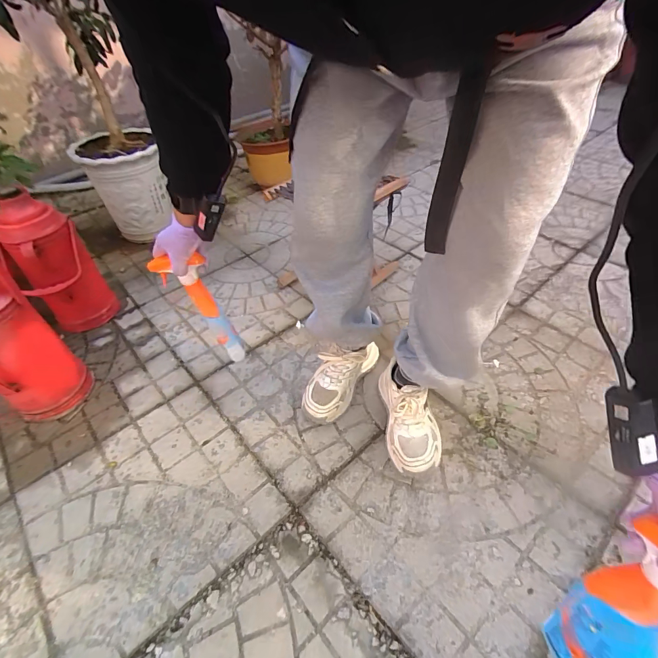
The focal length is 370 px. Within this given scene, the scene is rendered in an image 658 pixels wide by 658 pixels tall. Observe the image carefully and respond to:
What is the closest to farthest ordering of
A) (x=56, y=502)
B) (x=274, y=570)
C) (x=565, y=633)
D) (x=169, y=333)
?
1. (x=565, y=633)
2. (x=274, y=570)
3. (x=56, y=502)
4. (x=169, y=333)

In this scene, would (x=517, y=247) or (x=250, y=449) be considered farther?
(x=250, y=449)

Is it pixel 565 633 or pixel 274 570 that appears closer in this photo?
pixel 565 633

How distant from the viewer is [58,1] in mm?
1093

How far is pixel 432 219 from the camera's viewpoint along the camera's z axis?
526 millimetres

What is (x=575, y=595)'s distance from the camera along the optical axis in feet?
1.402

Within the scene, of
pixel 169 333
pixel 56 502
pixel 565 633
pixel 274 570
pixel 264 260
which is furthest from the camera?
pixel 264 260

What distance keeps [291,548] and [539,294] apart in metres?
0.969

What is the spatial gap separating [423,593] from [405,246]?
104.3cm

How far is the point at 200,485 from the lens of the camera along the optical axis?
0.726m

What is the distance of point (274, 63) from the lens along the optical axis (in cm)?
145.4

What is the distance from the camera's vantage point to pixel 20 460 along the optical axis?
76.9 centimetres

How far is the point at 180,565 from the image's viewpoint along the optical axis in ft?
2.077

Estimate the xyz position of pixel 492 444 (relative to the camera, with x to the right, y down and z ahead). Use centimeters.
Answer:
(34.1, 24.0, 76.0)

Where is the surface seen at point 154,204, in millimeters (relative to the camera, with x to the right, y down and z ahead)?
(-645, -461, 1354)

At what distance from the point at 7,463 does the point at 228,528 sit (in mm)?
519

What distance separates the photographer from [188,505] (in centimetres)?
70.2

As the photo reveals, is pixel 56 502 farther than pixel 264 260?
No

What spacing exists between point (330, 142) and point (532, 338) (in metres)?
0.775

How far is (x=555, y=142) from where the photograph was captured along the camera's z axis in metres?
0.417

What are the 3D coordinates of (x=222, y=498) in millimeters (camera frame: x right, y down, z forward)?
(-207, 329, 709)

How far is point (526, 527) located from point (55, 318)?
1.254m

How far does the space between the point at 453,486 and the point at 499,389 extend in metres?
0.277
